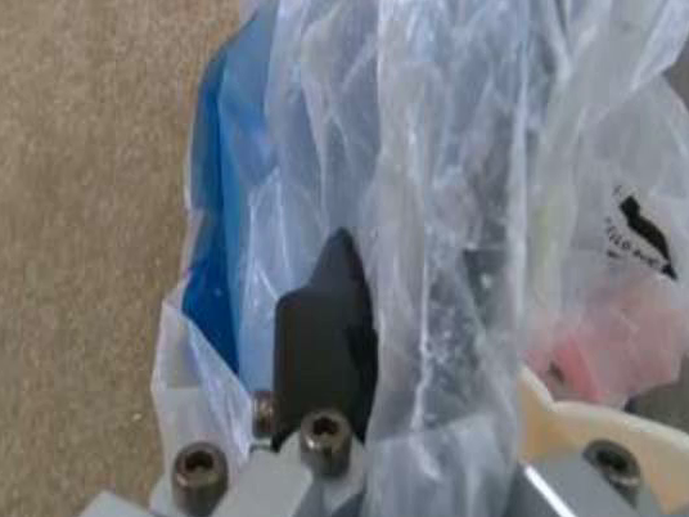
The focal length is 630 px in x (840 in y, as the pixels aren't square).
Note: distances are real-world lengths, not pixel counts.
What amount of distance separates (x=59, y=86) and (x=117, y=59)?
0.128 feet

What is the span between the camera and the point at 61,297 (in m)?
0.350

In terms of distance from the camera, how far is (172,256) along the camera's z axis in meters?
0.370

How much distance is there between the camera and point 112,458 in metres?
0.330

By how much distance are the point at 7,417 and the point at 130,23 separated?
0.677ft

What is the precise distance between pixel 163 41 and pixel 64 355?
170 mm

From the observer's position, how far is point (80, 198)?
370 mm

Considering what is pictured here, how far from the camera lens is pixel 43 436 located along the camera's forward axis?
1.068ft

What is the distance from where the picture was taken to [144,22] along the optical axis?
16.37 inches

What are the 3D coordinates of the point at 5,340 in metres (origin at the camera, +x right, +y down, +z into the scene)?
(-0.189, 0.034, 0.336)

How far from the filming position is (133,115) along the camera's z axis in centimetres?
39.4

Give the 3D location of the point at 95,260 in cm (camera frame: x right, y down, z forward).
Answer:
(-14.7, 0.1, 36.1)

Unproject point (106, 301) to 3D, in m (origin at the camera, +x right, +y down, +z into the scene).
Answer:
(-0.138, 0.019, 0.354)

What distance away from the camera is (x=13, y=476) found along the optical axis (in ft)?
1.038

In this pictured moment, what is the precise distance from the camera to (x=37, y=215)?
0.361 meters
